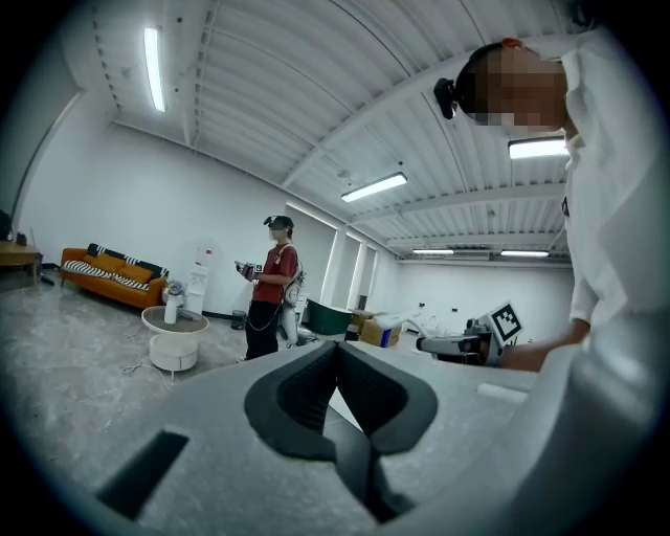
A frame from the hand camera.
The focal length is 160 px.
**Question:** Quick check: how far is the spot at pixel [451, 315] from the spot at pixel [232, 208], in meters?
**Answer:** 6.08 meters

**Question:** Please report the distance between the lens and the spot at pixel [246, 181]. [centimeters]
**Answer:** 263 centimeters

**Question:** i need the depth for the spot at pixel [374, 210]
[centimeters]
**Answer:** 354 centimeters

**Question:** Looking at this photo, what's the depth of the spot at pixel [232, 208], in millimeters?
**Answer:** 2526 millimeters

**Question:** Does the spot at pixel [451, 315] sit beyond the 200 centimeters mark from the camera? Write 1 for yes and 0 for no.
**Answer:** 1

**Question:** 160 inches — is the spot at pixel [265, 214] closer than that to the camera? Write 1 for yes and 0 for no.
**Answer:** 1

